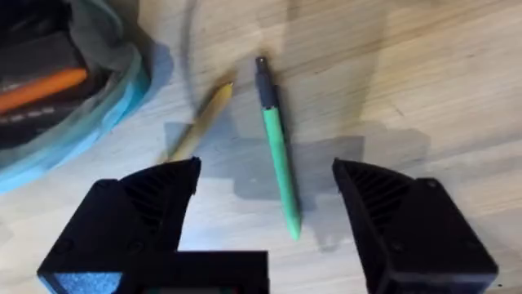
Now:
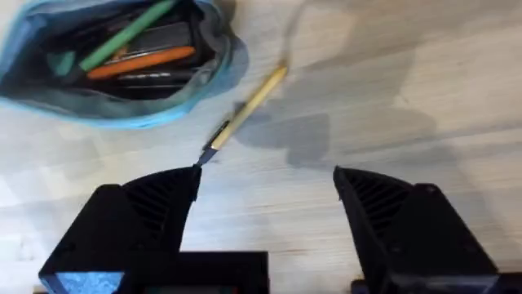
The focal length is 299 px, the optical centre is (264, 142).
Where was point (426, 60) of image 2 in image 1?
[425, 55]
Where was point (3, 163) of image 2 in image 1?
out of view
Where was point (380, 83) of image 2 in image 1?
[364, 92]
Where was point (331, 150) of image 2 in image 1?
[307, 184]
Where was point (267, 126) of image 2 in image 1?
[218, 163]
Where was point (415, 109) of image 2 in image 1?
[413, 122]
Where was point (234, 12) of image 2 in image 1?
[145, 8]
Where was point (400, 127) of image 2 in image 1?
[394, 147]
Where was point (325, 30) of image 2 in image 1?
[282, 25]
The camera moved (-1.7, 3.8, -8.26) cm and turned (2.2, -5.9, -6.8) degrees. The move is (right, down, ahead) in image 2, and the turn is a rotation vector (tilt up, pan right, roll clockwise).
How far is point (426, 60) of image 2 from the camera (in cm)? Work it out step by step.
Same point in image 1: (425, 55)
Lens distortion: small
Without the rotation = (425, 55) rotated by (-2.2, 5.9, 6.8) degrees = (475, 85)
Shift in x = 475 − 426 = 49 px
Pixels from centre = 475 − 264 = 211 px
Depth = (focal length × move right − pixels from centre × move ahead) ÷ shift = (299 × (-1.7) − 211 × (-8.26)) ÷ 49 = (-508.3 − (-1742.86)) ÷ 49 = 1234.56 ÷ 49 = 25.2 cm
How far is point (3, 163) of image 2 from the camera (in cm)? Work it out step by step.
Same point in image 1: out of view, so can't triangulate
Depth by eye ≈ 41.0 cm
